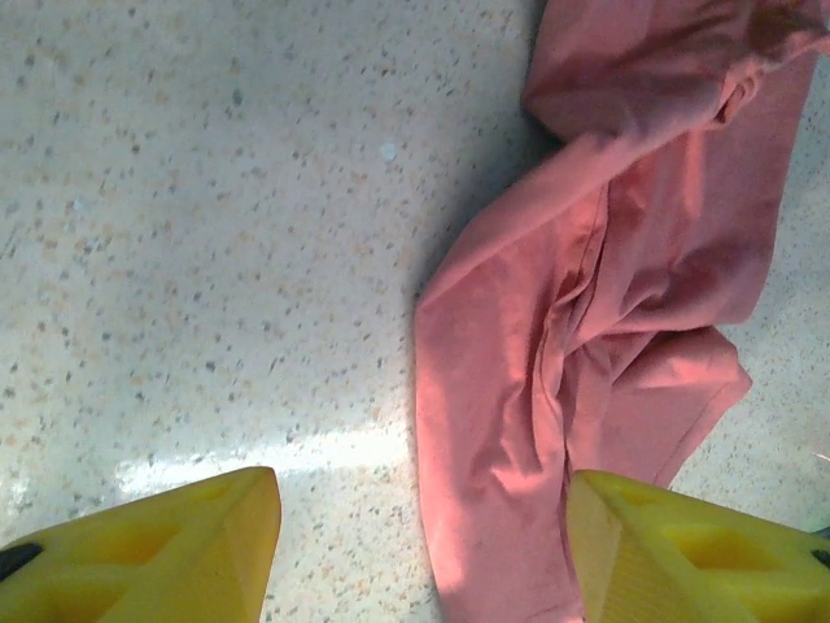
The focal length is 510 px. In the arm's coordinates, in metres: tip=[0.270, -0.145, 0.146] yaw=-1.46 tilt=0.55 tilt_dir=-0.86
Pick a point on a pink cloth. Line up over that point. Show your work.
Pink cloth: at (572, 353)
Spot straight below the gripper: (280, 343)
Gap right in the picture: about 0.145 m
Gap up in the picture: about -0.017 m
Picture right, in the arm's axes = (cos(yaw), sin(yaw)) = (cos(-1.46), sin(-1.46)) = (0.111, -0.994)
Picture up, in the arm's axes = (-sin(yaw), cos(yaw)) = (0.994, 0.111)
Move = gap right * picture right + gap up * picture up = 0.145 * (0.111, -0.994) + (-0.017) * (0.994, 0.111) = (-0.001, -0.146) m
Goal = tip + move = (0.270, -0.145) + (-0.001, -0.146) = (0.269, -0.291) m
Length of the move = sqrt((-0.001)^2 + (-0.146)^2) = 0.146 m
Lined up already (within 0.02 m)? 0.146 >= 0.02, so no
